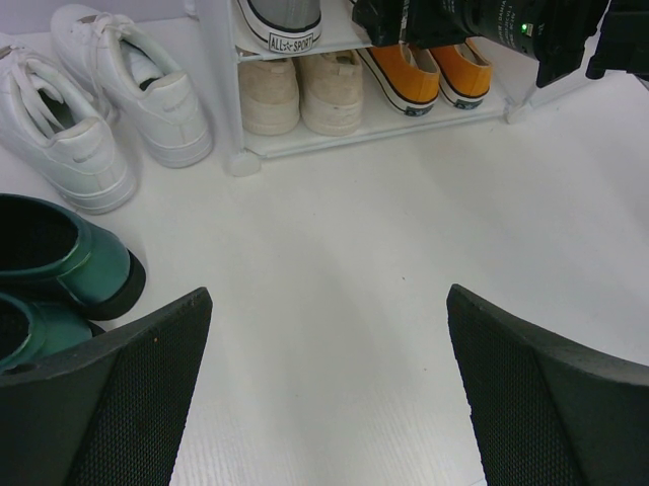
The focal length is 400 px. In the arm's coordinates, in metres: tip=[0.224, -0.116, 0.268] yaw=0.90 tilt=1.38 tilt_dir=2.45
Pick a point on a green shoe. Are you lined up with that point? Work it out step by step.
Green shoe: at (88, 252)
Where the gripper would land, going straight down: (293, 394)
Offset right in the image ≈ -0.174 m
Offset up in the image ≈ 0.092 m
Image right, in the arm's axes = (cos(yaw), sin(yaw)) = (cos(0.90), sin(0.90)) = (0.622, 0.783)
Image up, in the arm's axes = (-sin(yaw), cos(yaw)) = (-0.783, 0.622)
Move = offset right * image right + offset up * image up = -0.174 * (0.622, 0.783) + 0.092 * (-0.783, 0.622) = (-0.180, -0.079) m
New position = tip + move = (0.224, -0.116) + (-0.180, -0.079) = (0.044, -0.195) m
Distance to move = sqrt((-0.180)^2 + (-0.079)^2) = 0.197 m
Lined up (within 0.02 m)? 0.197 >= 0.02, so no
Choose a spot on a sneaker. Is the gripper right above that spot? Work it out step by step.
Sneaker: at (332, 75)
Where the gripper would land, going straight down: (293, 394)
Offset right in the image ≈ 0.025 m
Offset up in the image ≈ 0.331 m
Image right, in the arm's axes = (cos(yaw), sin(yaw)) = (cos(0.90), sin(0.90)) = (0.622, 0.783)
Image up, in the arm's axes = (-sin(yaw), cos(yaw)) = (-0.783, 0.622)
Move = offset right * image right + offset up * image up = 0.025 * (0.622, 0.783) + 0.331 * (-0.783, 0.622) = (-0.244, 0.225) m
New position = tip + move = (0.224, -0.116) + (-0.244, 0.225) = (-0.020, 0.109) m
Distance to move = sqrt((-0.244)^2 + 0.225^2) = 0.332 m
Lined up (within 0.02 m)? 0.332 >= 0.02, so no
